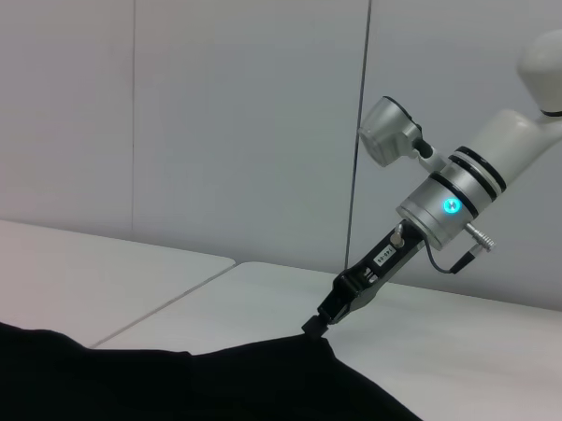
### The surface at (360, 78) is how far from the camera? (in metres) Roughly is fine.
0.81 metres

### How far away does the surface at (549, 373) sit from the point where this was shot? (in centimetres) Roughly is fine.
57 centimetres

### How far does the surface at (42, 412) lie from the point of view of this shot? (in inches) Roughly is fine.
17 inches

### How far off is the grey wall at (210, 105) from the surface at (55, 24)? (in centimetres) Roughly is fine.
29 centimetres

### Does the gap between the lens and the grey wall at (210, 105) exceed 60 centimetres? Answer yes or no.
yes

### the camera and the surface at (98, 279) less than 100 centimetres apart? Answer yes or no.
yes

